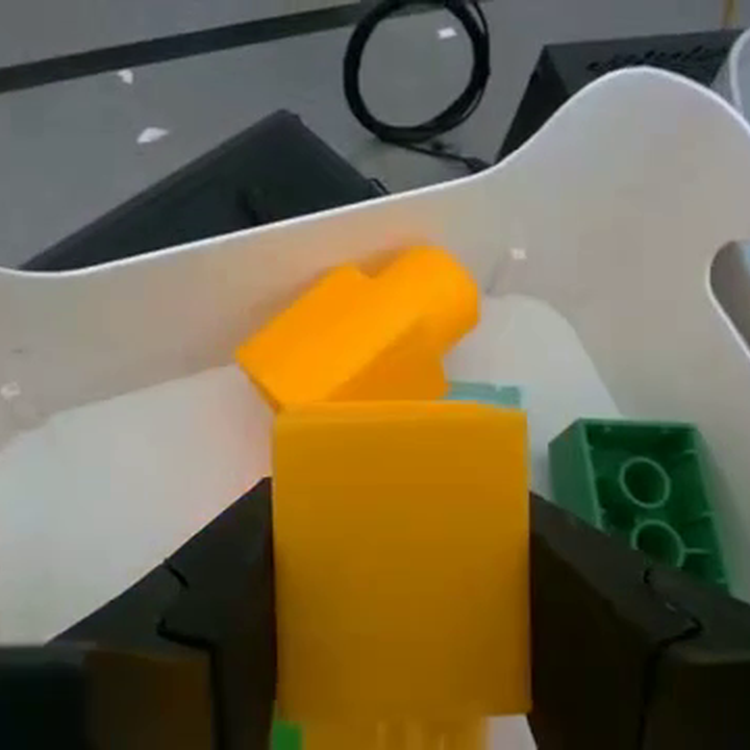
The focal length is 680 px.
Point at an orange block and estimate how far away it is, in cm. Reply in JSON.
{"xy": [361, 332], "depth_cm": 16.4}
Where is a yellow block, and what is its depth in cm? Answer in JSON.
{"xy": [398, 530], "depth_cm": 8.4}
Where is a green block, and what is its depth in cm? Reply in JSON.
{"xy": [640, 490], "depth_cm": 16.9}
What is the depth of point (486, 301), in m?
0.206
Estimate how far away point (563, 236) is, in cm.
18.2
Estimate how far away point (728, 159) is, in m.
0.146
